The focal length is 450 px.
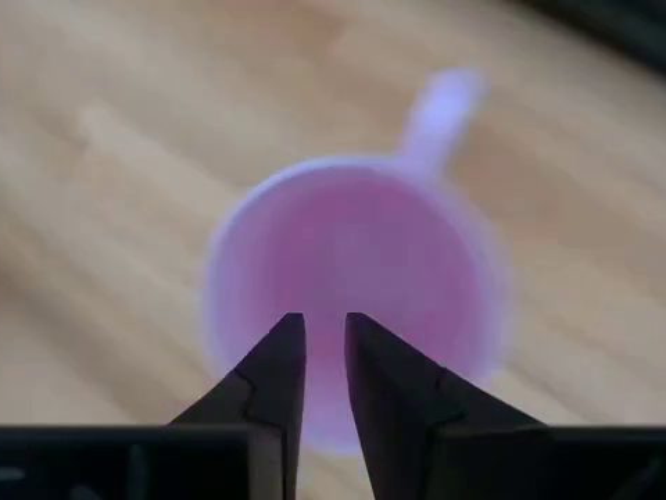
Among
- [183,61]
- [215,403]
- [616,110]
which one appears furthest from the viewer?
[183,61]

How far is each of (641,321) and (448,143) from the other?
0.11m

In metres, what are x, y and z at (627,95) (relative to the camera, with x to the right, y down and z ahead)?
(0.124, -0.065, 0.201)

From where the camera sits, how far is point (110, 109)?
239 millimetres

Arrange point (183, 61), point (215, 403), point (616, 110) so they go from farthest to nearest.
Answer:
1. point (183, 61)
2. point (616, 110)
3. point (215, 403)

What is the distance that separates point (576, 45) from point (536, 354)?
0.14 metres

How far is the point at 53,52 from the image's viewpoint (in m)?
0.24

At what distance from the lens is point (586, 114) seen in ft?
0.67

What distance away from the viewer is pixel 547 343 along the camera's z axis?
21.4 cm

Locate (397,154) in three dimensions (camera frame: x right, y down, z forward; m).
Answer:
(0.030, -0.045, 0.218)

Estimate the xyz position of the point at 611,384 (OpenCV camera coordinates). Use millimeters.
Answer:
(123, 60, 211)

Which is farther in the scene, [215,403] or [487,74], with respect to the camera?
[487,74]

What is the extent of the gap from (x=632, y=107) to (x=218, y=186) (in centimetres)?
19.1

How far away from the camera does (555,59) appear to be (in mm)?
205

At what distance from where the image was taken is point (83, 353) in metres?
0.25

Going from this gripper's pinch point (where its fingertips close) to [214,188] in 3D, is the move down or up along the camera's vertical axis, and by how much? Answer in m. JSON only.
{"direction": "up", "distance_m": 0.052}

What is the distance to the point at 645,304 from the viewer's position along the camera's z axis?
0.21 m

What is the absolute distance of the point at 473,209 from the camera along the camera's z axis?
215 mm

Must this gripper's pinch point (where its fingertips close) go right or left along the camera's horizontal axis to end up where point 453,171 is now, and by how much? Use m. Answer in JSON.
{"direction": "right", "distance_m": 0.056}

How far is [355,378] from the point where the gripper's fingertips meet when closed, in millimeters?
18

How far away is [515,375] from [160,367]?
7.26 inches

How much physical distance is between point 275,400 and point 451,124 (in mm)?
181

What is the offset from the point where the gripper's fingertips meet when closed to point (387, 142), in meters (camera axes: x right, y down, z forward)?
(0.026, -0.071, 0.110)

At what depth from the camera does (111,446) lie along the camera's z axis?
0.107ft

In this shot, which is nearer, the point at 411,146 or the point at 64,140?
the point at 411,146

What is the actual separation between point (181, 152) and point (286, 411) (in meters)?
0.20

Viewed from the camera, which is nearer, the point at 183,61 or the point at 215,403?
the point at 215,403
